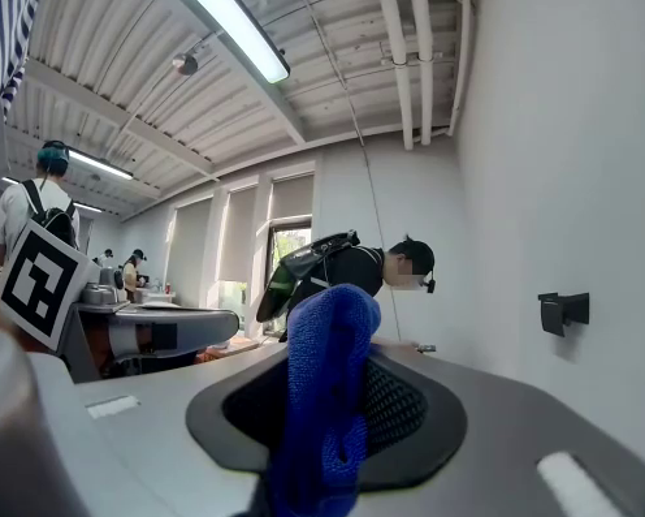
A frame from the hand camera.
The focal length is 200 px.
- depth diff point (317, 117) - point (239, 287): -0.9 meters
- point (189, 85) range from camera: 1.4 meters
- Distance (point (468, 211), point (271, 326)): 2.7 meters
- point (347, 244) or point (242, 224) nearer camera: point (347, 244)
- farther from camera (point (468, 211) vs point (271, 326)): point (271, 326)
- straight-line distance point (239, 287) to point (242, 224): 0.9 meters
